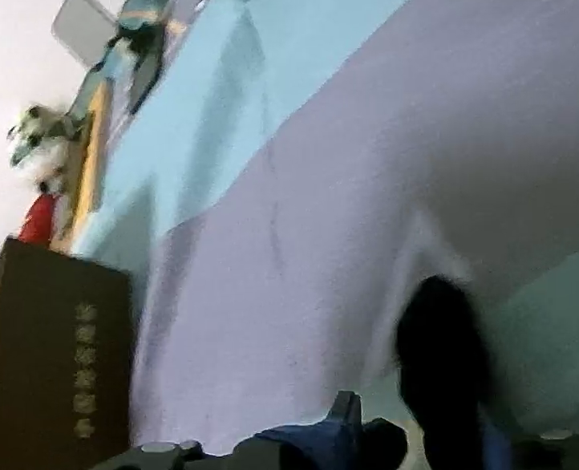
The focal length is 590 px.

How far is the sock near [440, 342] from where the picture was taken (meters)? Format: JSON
{"result_m": 0.185}
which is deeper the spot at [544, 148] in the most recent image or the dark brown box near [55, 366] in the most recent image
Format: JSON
{"result": "dark brown box near [55, 366] in the most recent image"}
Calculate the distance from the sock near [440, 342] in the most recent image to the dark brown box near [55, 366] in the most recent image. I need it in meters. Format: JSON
{"result_m": 0.314}
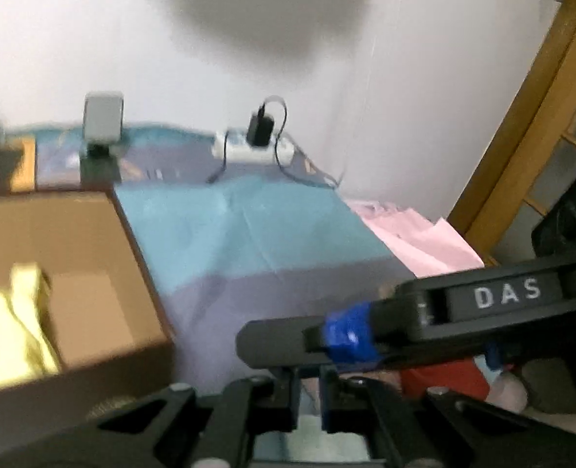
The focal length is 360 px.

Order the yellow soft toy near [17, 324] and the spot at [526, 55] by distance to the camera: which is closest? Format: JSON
{"result": "yellow soft toy near [17, 324]"}
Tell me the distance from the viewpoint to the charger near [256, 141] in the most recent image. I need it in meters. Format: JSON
{"result_m": 0.744}
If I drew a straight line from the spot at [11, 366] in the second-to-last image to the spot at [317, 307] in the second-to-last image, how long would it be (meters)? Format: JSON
{"result_m": 0.245}
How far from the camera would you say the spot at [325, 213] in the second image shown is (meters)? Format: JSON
{"result_m": 0.675}
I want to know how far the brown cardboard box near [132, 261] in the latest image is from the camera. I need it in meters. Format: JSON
{"result_m": 0.287}
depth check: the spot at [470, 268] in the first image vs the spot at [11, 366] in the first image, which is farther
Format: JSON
{"result": "spot at [11, 366] in the first image"}
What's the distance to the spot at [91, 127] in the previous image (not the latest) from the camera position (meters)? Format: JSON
{"result_m": 0.760}
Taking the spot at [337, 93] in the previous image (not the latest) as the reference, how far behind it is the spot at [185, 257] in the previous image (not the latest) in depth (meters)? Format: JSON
{"result_m": 0.090}
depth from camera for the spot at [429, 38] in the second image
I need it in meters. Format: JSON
{"result_m": 0.869}
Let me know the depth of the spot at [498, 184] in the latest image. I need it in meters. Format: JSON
{"result_m": 1.442}
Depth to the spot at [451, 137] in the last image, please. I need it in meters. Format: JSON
{"result_m": 1.207}
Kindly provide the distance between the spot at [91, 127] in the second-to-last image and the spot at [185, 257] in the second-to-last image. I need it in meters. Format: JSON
{"result_m": 0.446}
